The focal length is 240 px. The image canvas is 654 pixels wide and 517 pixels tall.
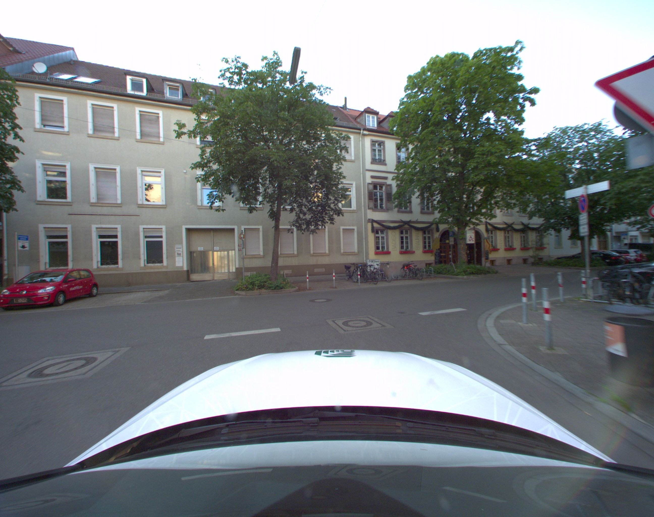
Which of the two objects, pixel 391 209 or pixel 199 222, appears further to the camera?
pixel 391 209

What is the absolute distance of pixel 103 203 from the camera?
15191 mm

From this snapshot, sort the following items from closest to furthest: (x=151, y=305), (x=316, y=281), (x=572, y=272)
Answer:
1. (x=151, y=305)
2. (x=316, y=281)
3. (x=572, y=272)

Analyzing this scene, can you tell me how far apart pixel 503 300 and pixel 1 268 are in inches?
1001

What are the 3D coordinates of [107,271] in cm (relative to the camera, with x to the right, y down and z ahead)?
(-1383, 90, 1511)

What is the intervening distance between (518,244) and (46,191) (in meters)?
38.7

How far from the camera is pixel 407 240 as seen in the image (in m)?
22.5

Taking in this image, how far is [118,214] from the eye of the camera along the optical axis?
602 inches

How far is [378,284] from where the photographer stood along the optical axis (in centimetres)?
1379

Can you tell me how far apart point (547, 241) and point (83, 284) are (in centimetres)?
3954

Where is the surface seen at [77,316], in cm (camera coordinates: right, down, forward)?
(-784, 181, 756)

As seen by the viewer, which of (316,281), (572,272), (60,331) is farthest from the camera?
(572,272)

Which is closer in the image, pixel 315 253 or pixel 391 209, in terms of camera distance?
pixel 315 253

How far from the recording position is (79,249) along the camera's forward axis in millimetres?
14672

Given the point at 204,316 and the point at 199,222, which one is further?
the point at 199,222

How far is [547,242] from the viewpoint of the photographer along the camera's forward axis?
2756 cm

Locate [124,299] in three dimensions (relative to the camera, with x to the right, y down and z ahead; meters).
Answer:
(-9.60, 1.93, 11.35)

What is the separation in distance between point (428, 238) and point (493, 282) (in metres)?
10.9

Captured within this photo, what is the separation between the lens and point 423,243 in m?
22.4

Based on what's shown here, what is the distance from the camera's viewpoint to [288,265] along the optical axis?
60.6 feet

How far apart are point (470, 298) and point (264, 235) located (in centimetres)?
1398

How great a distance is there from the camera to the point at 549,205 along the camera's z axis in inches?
875

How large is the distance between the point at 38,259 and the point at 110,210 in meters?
4.54
